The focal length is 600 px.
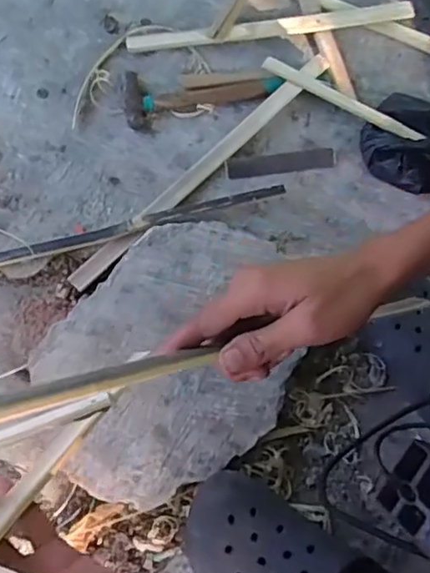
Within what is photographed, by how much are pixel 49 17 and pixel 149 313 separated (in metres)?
0.488

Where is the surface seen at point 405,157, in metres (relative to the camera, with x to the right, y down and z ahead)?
(0.242, -0.165, 0.757)

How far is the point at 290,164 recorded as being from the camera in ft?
2.584

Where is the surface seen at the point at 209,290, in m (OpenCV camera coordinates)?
(-0.006, 0.004, 0.676)

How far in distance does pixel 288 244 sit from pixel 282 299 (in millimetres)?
370

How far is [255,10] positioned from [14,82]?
0.358 m

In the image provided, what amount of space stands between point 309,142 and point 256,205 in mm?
128

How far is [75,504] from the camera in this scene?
646 millimetres

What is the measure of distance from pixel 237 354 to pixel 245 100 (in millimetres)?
517

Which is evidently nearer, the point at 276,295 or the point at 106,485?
the point at 276,295

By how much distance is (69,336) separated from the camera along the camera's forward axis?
0.643m

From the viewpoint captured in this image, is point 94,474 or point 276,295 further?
point 94,474

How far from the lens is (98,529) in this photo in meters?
0.639

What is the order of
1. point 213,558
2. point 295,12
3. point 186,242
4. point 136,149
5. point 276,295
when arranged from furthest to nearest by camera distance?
point 295,12
point 136,149
point 186,242
point 213,558
point 276,295

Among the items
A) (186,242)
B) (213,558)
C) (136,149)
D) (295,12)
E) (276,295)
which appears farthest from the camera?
(295,12)

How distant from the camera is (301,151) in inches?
31.09

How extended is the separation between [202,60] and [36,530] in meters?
0.643

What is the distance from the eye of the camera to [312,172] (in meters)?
0.789

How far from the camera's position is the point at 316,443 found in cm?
69.8

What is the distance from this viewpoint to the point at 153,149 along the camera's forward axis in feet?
2.564

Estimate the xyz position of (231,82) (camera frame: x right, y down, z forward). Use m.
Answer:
(0.023, -0.284, 0.816)

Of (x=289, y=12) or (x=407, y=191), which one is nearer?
(x=407, y=191)

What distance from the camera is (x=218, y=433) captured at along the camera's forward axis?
64.2cm
